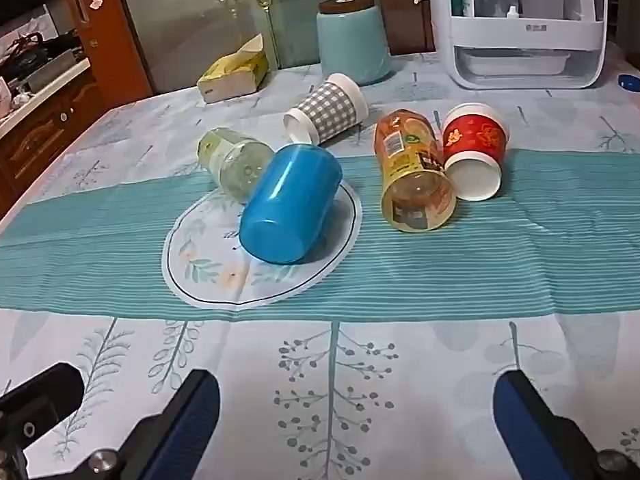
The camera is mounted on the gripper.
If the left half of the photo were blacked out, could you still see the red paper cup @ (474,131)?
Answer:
Yes
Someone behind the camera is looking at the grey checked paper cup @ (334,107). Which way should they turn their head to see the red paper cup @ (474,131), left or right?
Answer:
Right
